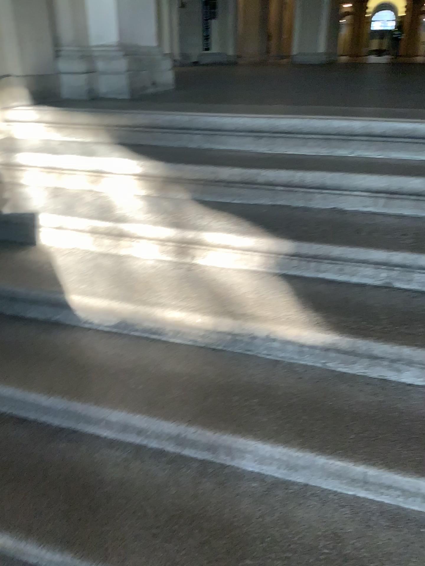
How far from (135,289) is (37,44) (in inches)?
65.3

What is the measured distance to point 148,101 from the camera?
2.52 m

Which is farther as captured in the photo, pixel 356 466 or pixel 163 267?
pixel 163 267

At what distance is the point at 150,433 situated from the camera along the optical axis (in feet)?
4.12

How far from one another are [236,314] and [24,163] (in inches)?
52.9

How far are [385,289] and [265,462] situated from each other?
67cm

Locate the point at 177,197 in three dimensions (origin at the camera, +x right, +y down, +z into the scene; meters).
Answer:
(-0.14, -0.32, 1.88)

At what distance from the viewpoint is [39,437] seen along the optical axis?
132 cm

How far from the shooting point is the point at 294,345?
1394 mm

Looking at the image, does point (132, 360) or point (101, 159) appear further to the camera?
point (101, 159)

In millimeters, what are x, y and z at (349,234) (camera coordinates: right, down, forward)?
(445, -137, 1521)

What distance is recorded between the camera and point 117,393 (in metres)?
1.27

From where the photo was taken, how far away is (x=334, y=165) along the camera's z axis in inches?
71.8

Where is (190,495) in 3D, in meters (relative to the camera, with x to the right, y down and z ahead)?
(-0.05, 0.53, 1.14)

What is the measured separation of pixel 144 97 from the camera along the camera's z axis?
2828 millimetres

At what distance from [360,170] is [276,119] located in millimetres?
450

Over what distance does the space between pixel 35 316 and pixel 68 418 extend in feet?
1.39

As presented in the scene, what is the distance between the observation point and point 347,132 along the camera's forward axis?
1.97 metres

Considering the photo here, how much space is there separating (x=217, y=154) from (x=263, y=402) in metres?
1.08

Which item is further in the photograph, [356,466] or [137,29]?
[137,29]

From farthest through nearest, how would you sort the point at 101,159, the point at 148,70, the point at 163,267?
the point at 148,70 > the point at 101,159 > the point at 163,267

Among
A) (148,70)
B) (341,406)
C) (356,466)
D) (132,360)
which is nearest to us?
(356,466)

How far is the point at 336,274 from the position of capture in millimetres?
1556
